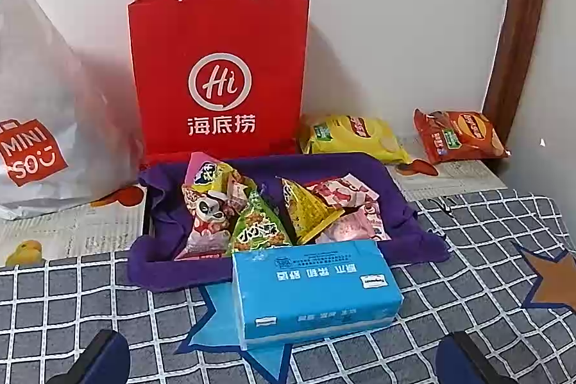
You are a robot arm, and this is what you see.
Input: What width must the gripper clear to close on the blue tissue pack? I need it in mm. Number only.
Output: 95
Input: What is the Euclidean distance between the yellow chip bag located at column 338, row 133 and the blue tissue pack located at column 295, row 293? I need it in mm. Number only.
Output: 353
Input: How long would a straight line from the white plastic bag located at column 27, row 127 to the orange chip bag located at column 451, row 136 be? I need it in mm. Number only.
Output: 695
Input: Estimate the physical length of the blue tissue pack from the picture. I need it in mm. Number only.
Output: 157
